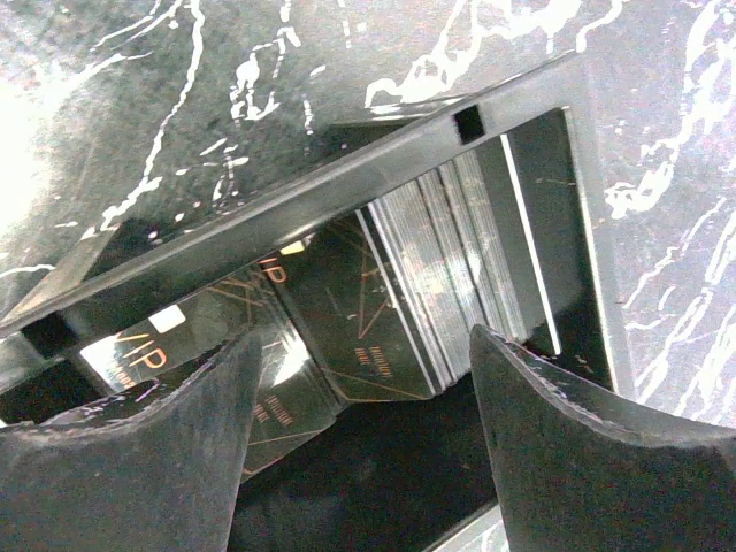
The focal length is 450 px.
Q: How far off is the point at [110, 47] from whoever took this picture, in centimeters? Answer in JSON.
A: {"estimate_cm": 13.1}
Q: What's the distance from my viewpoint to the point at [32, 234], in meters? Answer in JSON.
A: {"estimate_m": 0.137}
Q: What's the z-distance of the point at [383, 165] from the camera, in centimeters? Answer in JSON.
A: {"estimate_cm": 9.2}
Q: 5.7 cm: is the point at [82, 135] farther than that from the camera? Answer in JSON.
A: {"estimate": true}
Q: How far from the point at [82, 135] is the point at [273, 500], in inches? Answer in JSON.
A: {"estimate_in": 5.5}
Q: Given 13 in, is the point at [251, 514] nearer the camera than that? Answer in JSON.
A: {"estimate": true}
